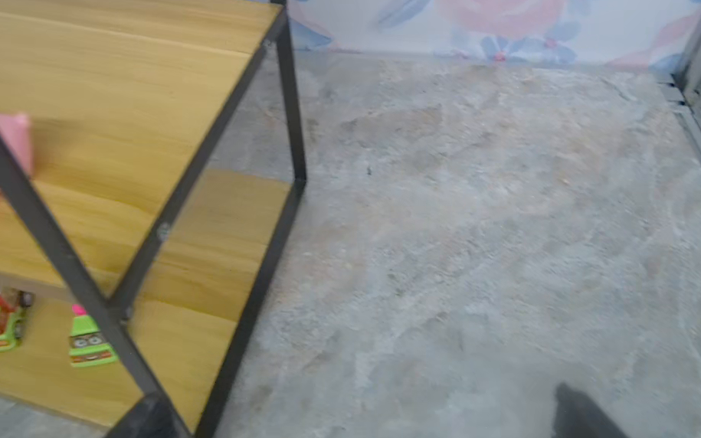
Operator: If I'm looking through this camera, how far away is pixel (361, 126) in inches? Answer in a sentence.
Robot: In this image, the depth of pixel (361, 126) is roughly 19.8 inches.
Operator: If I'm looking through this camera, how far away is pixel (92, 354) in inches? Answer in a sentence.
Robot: In this image, the depth of pixel (92, 354) is roughly 14.3 inches.
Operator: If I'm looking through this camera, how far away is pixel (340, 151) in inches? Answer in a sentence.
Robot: In this image, the depth of pixel (340, 151) is roughly 19.0 inches.
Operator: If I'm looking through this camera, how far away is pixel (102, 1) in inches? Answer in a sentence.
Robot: In this image, the depth of pixel (102, 1) is roughly 12.5 inches.
